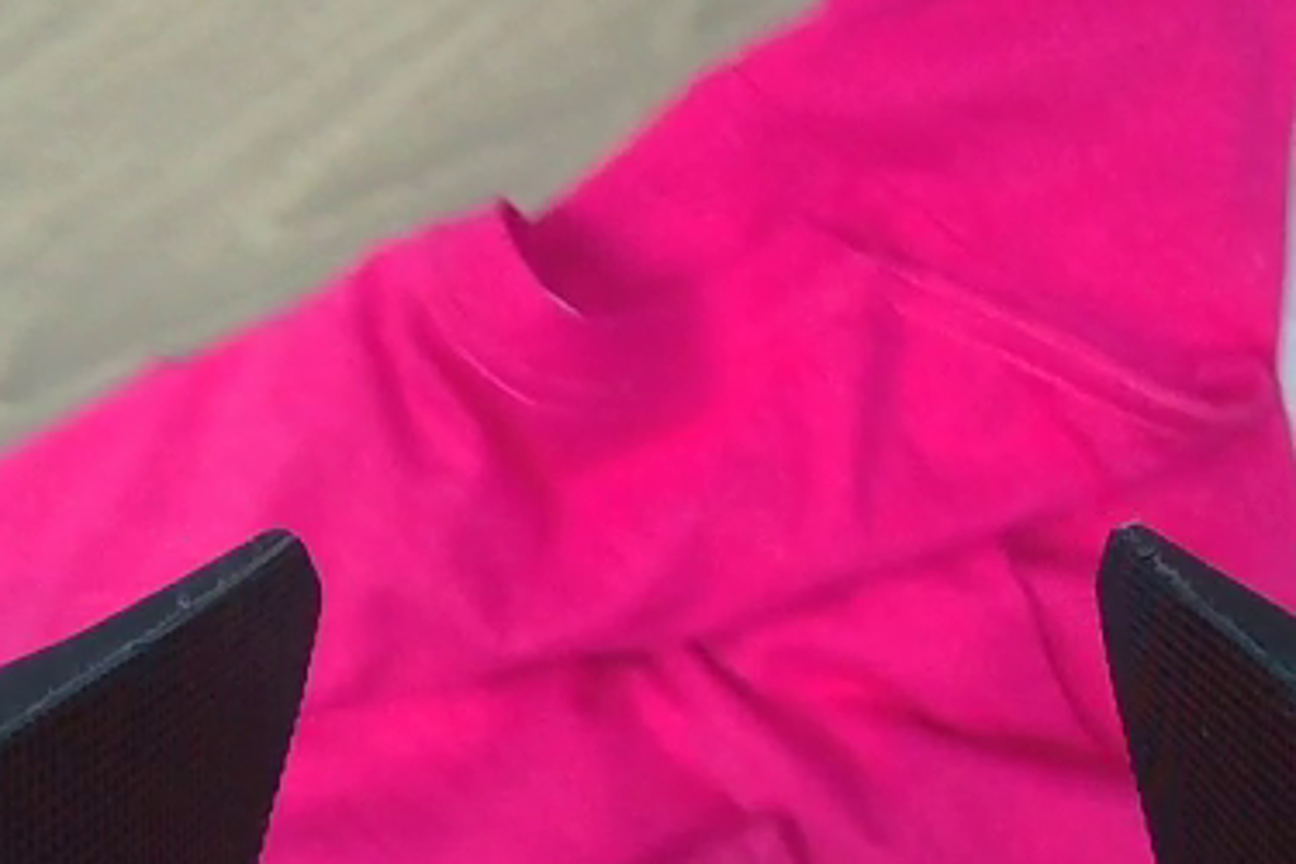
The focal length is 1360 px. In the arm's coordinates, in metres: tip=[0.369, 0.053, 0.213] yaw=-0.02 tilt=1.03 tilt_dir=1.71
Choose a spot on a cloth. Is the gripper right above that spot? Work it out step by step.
Cloth: at (710, 824)
Spot straight below the gripper: (919, 566)
Offset right in the picture ≈ -0.051 m
Offset up in the picture ≈ -0.060 m
Picture right, in the arm's axes = (cos(yaw), sin(yaw)) = (cos(-0.02), sin(-0.02)) = (1.000, -0.020)
Picture up, in the arm's axes = (-sin(yaw), cos(yaw)) = (0.020, 1.000)
Move = offset right × picture right + offset up × picture up = -0.051 × (1.000, -0.020) + (-0.060) × (0.020, 1.000) = (-0.052, -0.059) m
Goal = tip + move = (0.369, 0.053) + (-0.052, -0.059) = (0.317, -0.006) m
Length of the move = √((-0.052)² + (-0.059)²) = 0.079 m
Lined up (within 0.02 m)? 0.079 ≥ 0.02, so no
